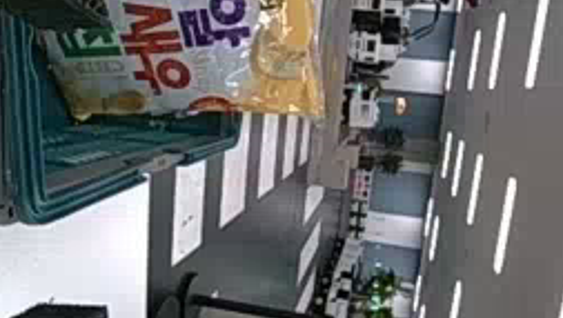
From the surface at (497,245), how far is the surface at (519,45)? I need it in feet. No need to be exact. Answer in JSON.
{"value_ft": 9}
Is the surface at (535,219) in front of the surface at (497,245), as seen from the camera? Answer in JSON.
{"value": true}
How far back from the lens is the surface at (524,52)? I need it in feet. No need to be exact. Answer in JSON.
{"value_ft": 21}
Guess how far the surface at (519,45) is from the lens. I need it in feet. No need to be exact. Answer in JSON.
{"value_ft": 22}
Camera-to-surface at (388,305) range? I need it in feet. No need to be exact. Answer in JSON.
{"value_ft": 35}
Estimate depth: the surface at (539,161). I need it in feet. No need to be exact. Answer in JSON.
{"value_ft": 17}
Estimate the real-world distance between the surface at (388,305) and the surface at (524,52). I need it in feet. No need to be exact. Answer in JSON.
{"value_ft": 21}
